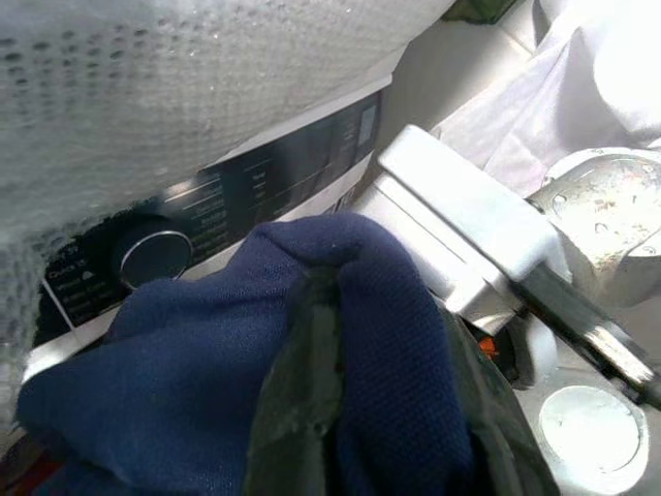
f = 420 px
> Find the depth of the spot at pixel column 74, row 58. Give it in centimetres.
12.6cm
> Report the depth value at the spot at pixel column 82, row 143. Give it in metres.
0.154m
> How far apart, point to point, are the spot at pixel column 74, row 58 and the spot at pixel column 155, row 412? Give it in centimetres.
10.6cm
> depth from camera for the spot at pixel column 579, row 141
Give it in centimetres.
39.3cm
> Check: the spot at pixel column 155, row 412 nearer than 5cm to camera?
no
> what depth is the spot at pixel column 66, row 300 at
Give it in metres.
0.243m
